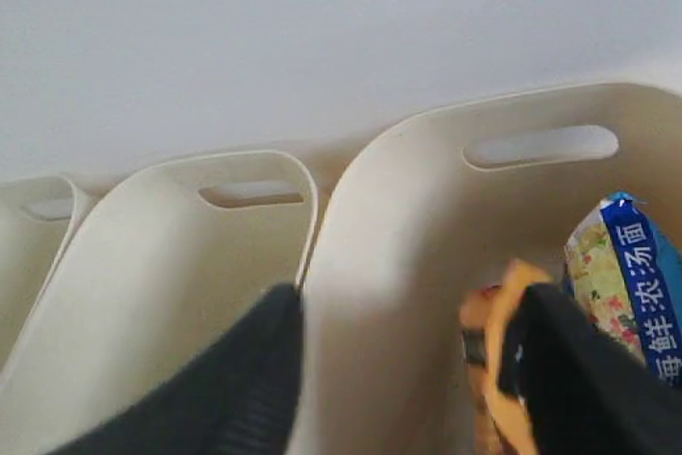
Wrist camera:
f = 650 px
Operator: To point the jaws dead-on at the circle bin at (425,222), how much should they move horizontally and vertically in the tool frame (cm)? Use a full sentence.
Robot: It's 0.8 centimetres right and 8.6 centimetres down in the gripper's frame.
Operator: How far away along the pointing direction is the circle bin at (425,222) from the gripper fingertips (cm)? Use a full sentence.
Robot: The gripper's remaining advance to be level with the circle bin at (425,222) is 21.7 centimetres.
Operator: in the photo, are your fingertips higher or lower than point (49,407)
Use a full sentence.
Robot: In the photo, the fingertips appear higher than point (49,407).
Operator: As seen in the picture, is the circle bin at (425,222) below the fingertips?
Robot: No.
